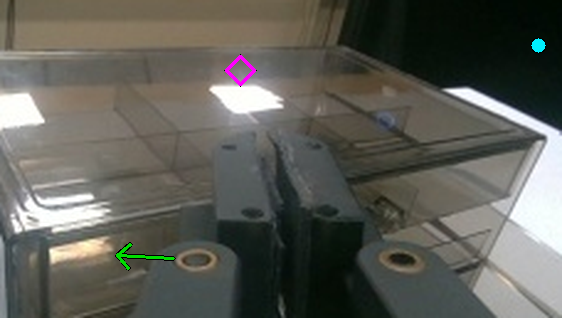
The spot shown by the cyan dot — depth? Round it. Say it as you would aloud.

One hundred twenty-three centimetres.

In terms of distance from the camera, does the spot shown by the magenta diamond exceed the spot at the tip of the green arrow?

Yes.

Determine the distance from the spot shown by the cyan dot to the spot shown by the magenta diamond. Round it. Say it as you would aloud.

One hundred twelve centimetres.

